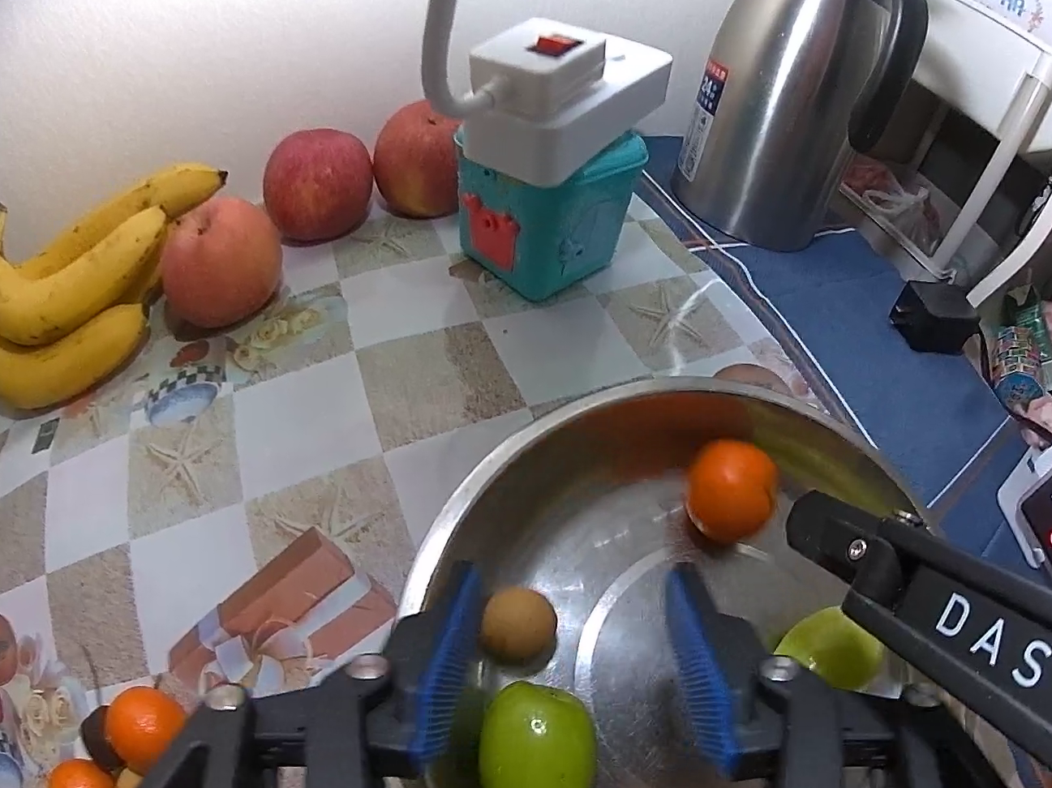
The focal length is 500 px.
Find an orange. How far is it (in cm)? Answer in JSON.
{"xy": [732, 476], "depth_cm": 17.5}
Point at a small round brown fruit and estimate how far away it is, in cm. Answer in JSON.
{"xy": [517, 629], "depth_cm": 15.7}
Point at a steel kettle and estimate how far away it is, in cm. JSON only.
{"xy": [800, 113], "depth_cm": 25.2}
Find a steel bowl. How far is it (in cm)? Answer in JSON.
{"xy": [575, 512], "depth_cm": 19.7}
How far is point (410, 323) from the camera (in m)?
0.24
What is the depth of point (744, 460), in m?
0.18
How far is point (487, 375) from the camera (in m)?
0.23
